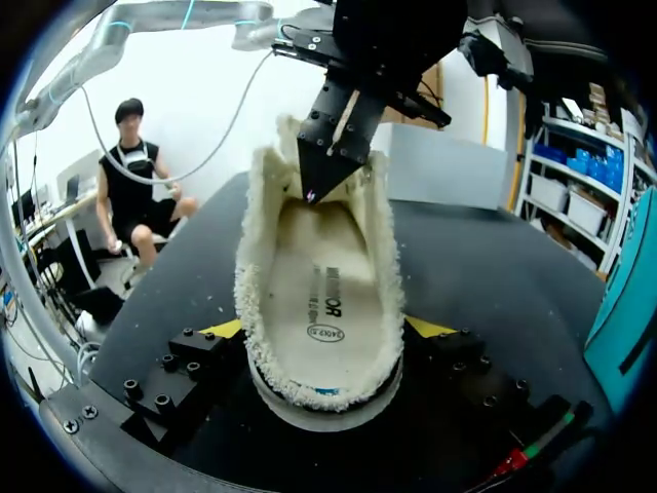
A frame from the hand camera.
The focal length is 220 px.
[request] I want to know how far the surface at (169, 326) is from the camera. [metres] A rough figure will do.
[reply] 0.12m.
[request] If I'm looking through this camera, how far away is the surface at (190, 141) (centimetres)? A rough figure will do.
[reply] 130cm.
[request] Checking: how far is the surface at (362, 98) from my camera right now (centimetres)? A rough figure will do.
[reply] 12cm.
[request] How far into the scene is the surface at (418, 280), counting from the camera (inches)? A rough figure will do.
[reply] 7in.
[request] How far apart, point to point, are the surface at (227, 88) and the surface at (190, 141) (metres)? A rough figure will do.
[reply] 0.49m.
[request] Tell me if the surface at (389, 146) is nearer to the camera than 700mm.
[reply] Yes.
